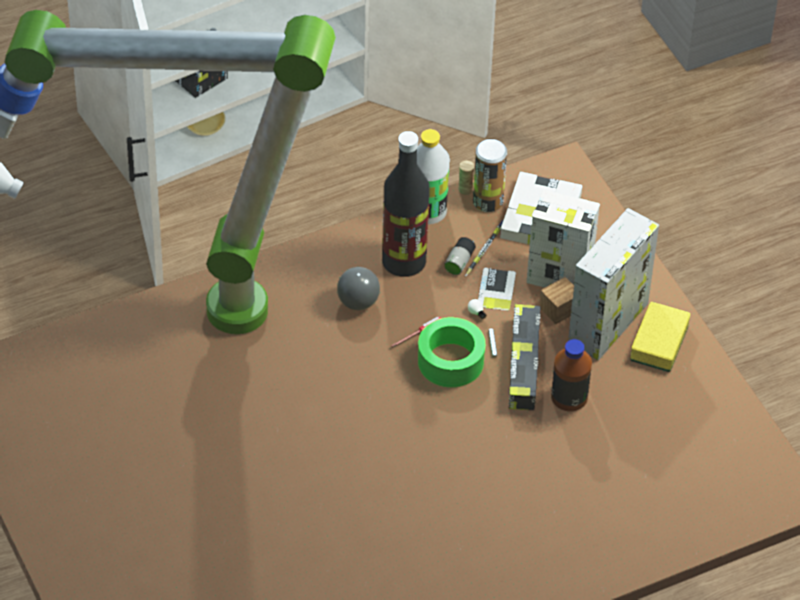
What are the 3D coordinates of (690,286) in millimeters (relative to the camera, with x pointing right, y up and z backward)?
(581, 27, -5856)

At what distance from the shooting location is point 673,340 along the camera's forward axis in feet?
15.82

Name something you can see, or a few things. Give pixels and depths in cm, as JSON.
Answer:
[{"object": "box", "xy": [524, 357], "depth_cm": 478.8}, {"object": "bottle", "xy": [405, 213], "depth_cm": 482.2}]

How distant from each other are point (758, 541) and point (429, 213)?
835mm

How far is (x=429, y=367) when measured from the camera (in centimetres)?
477.7

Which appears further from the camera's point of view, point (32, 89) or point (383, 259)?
point (383, 259)

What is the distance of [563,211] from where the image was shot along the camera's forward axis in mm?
4820

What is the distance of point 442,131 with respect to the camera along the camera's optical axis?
20.063 feet

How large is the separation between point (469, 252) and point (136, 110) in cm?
94.6

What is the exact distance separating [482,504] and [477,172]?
637mm

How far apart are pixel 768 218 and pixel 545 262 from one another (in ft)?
3.96

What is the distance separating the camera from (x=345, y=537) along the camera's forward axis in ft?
15.08

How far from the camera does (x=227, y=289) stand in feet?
15.76

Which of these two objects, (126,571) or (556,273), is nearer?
(126,571)

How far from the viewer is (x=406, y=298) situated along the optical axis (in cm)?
491.5

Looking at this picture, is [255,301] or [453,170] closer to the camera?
[255,301]

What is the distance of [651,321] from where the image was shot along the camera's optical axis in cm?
484.8

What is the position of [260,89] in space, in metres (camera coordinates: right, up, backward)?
(-0.284, 0.429, -5.961)
